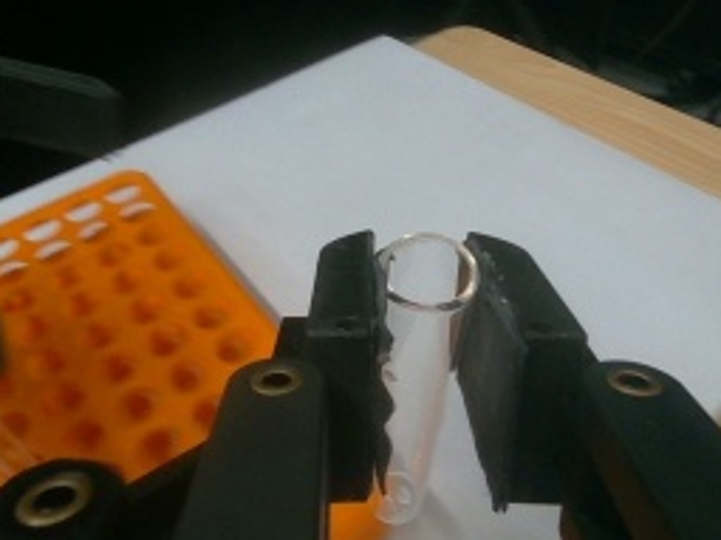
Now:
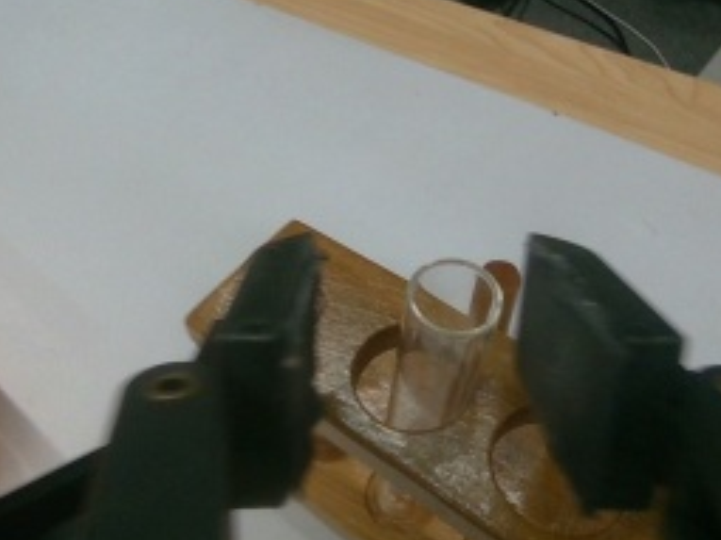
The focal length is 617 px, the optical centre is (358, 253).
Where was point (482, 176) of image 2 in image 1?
out of view
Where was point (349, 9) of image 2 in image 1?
[637, 134]
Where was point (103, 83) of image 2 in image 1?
[431, 180]
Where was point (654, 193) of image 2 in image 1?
out of view
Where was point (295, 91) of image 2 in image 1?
[607, 214]
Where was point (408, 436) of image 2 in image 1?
moved
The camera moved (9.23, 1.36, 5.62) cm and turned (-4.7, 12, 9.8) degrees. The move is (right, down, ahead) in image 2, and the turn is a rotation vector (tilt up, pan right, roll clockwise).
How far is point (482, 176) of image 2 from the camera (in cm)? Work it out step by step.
Match in image 1: out of view, so can't triangulate
Depth by eye ≈ 27.0 cm
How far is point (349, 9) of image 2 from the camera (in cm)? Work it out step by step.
Match in image 1: (637, 134)
Lens distortion: small
With the camera's turn undone = (637, 134) rotated by (4.7, -12, -9.8) degrees = (471, 57)
Parallax in x = 471 - 349 = 122 px
Pixels from centre = 471 - 358 = 113 px
Depth = (focal length · move right - pixels from centre · move ahead) / parallax = (617 · 9.23 - 113 · 5.62) / 122 = (5694.91 - 635.06) / 122 = 5059.85 / 122 = 41.5 cm
